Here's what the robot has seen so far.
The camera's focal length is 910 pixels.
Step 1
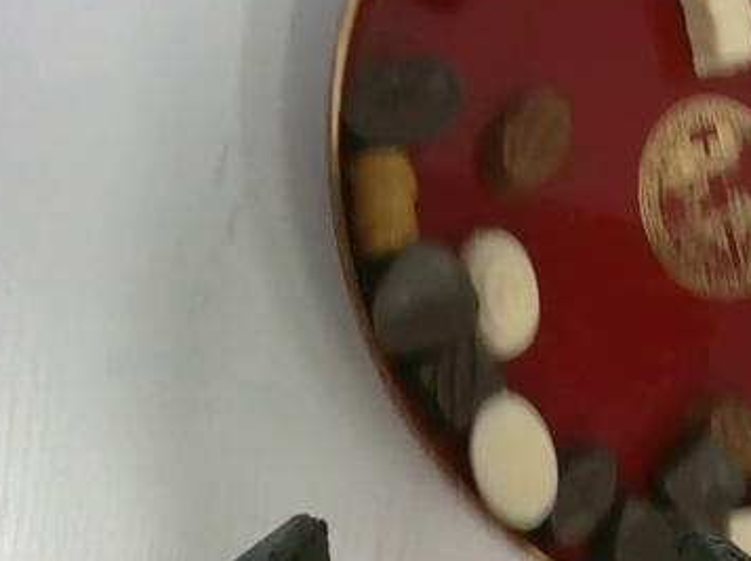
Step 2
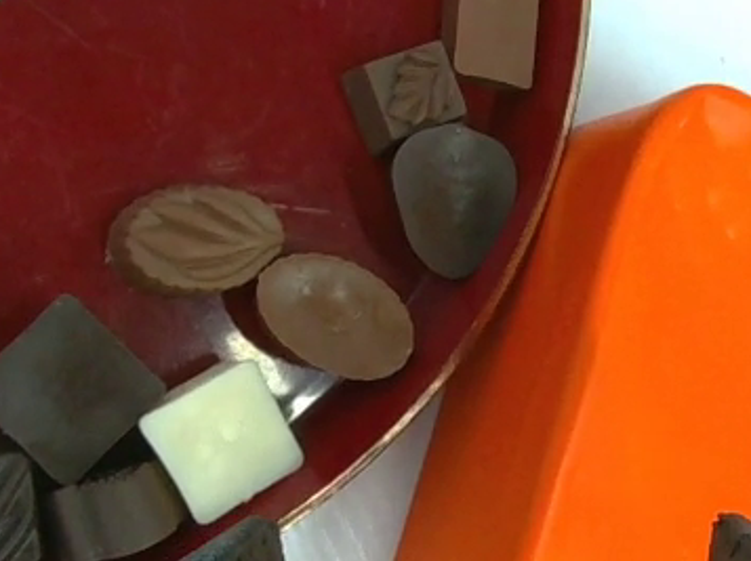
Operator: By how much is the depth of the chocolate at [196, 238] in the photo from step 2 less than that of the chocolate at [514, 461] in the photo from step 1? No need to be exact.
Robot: 10 cm
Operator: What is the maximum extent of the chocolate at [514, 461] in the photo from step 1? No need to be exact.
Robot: about 4 cm
